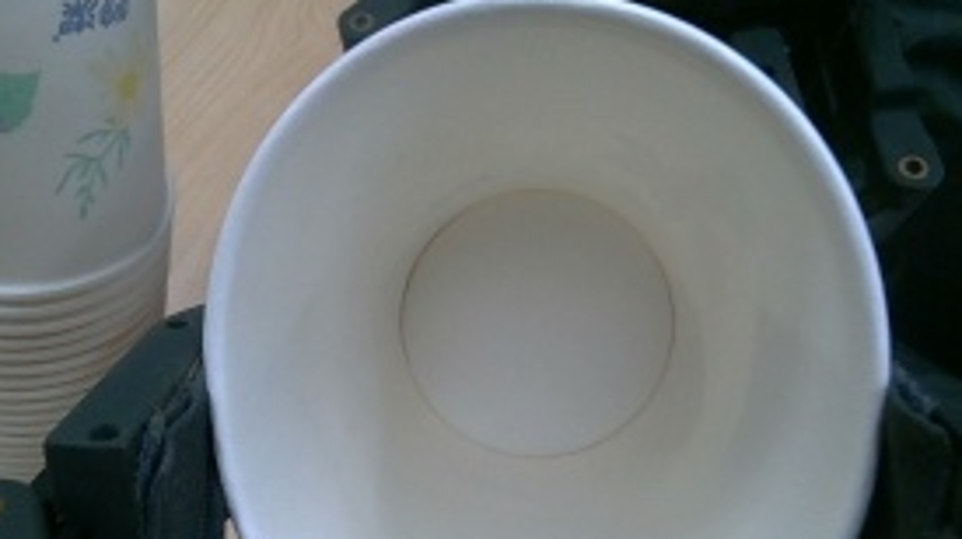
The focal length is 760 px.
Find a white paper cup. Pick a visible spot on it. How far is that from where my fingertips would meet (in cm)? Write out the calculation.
Where the fingertips would meet: at (494, 353), depth ≈ 11.2 cm
White paper cup: at (547, 365), depth ≈ 13.1 cm
Forward = object depth - fingertip depth = 13.1 - 11.2 = 1.9 cm
Right of the fingertips ≈ 1.1 cm
Down from the fingertips ≈ 0.2 cm
Total distance = √(forward² + right² + down²) = √(1.9² + 1.1² + 0.2²) = 2.2 cm
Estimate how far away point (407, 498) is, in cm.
10.7
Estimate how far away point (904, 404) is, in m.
0.077
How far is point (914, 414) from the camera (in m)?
0.075
